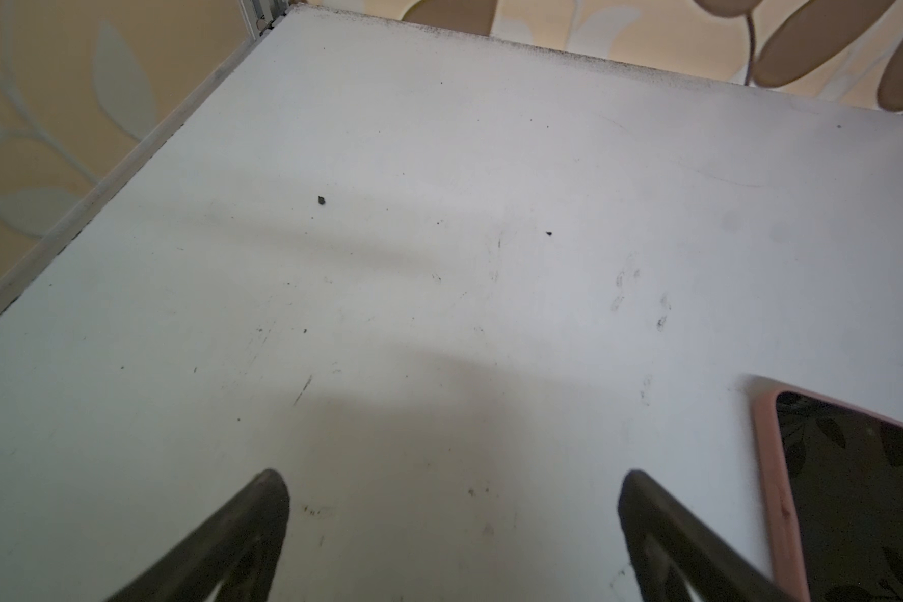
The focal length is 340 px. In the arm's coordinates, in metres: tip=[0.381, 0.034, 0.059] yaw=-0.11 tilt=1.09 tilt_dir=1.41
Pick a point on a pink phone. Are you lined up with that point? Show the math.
Pink phone: pixel (851, 469)
Where the gripper would land if lowered vertically: (440, 511)
Gap right in the image ~ 0.172 m
Gap up in the image ~ 0.013 m
Image right, in the arm's axes = (cos(yaw), sin(yaw)) = (cos(-0.11), sin(-0.11)) = (0.994, -0.110)
Image up, in the arm's axes = (-sin(yaw), cos(yaw)) = (0.110, 0.994)
Move = gap right * image right + gap up * image up = 0.172 * (0.994, -0.110) + 0.013 * (0.110, 0.994) = (0.172, -0.006) m
New position = tip + move = (0.381, 0.034) + (0.172, -0.006) = (0.553, 0.028) m
Length of the move = sqrt(0.172**2 + (-0.006)**2) = 0.172 m
Lined up (within 0.02 m)? 0.172 >= 0.02, so no
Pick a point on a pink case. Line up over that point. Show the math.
Pink case: pixel (780, 507)
Where the gripper would land if lowered vertically: (440, 511)
Gap right in the image ~ 0.135 m
Gap up in the image ~ 0.001 m
Image right, in the arm's axes = (cos(yaw), sin(yaw)) = (cos(-0.11), sin(-0.11)) = (0.994, -0.110)
Image up, in the arm's axes = (-sin(yaw), cos(yaw)) = (0.110, 0.994)
Move = gap right * image right + gap up * image up = 0.135 * (0.994, -0.110) + 0.001 * (0.110, 0.994) = (0.134, -0.014) m
New position = tip + move = (0.381, 0.034) + (0.134, -0.014) = (0.515, 0.020) m
Length of the move = sqrt(0.134**2 + (-0.014)**2) = 0.135 m
Lined up before moving (within 0.02 m)? 0.135 >= 0.02, so no
